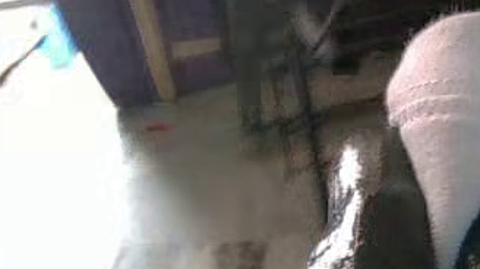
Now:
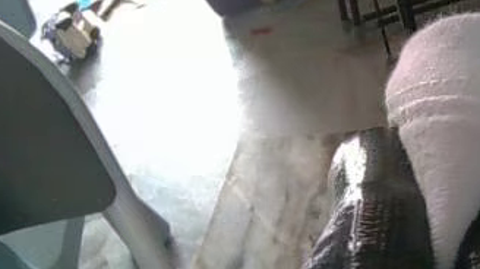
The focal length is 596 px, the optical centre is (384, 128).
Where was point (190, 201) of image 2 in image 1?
out of view
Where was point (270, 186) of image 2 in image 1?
out of view
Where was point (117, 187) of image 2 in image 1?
out of view
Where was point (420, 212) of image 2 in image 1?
on the gripper
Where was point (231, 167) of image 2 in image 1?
out of view
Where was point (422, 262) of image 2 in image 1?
on the gripper
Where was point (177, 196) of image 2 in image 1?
out of view
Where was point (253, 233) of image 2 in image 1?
out of view
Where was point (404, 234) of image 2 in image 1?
on the gripper
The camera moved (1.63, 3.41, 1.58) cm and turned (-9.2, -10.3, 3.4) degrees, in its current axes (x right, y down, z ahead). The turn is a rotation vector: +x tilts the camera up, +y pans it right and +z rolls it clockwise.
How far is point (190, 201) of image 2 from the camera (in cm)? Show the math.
Same point in image 1: out of view, so can't triangulate
Depth ~ 116.9 cm
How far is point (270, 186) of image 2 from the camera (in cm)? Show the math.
Same point in image 1: out of view, so can't triangulate
Depth ~ 116.3 cm
